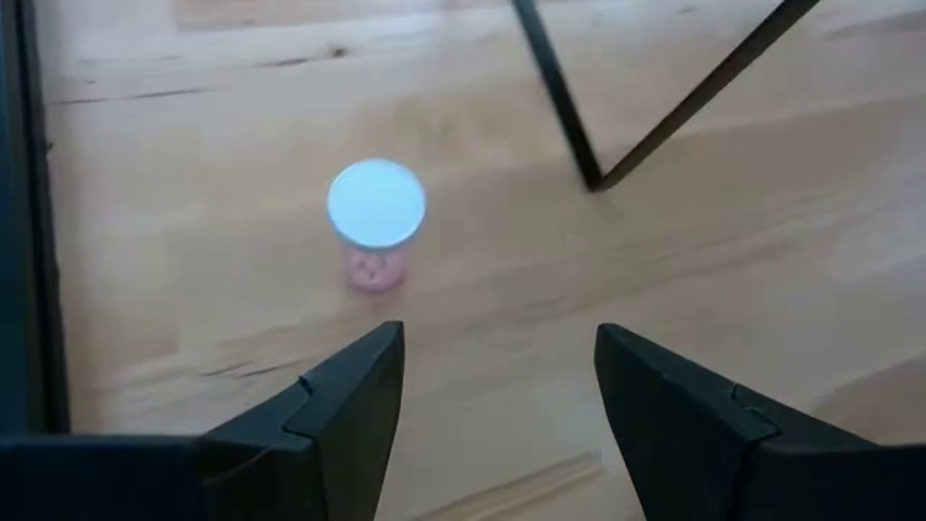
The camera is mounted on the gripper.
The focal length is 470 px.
**The pink bottle at (375, 217) is on the left or the right of the end effector? Format: JSON**
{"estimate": "left"}

**How far in the gripper's pointing direction does the pink bottle at (375, 217) lie beyond the fingertips? Give it in inches. No need to be exact. Format: JSON**
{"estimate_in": 1}

